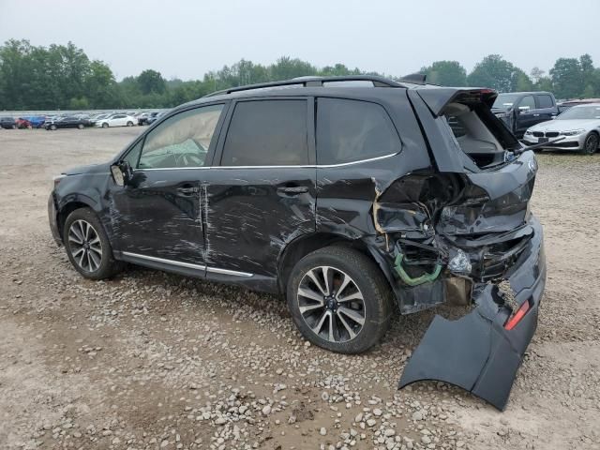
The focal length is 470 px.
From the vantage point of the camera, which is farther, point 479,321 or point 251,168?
point 251,168

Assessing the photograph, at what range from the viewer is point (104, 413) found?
2.76m

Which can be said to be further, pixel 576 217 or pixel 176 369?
pixel 576 217

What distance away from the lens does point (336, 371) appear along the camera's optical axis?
3131 mm

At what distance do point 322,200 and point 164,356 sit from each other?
1577 mm

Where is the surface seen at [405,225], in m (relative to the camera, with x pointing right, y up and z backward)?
(0.66, 0.00, -2.97)

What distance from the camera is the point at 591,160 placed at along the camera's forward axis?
11.9 meters

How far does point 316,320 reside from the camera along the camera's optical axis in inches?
133

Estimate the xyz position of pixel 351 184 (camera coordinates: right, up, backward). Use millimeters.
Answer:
(332, 265, -3062)

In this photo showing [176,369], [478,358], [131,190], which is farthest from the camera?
[131,190]

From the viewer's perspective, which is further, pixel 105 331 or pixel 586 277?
pixel 586 277

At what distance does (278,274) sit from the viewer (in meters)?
3.48

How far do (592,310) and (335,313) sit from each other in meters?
2.25

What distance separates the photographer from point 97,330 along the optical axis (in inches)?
148

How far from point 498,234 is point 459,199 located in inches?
14.0

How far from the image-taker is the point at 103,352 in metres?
3.42

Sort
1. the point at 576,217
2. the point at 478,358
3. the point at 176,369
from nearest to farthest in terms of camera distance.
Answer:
the point at 478,358 → the point at 176,369 → the point at 576,217

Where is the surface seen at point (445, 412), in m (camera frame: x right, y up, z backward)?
(0.83, -1.07, -2.70)

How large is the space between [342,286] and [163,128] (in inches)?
85.7

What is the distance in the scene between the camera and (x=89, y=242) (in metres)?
4.61

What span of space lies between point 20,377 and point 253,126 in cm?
236

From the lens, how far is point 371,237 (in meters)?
3.00

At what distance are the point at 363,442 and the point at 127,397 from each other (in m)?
1.46
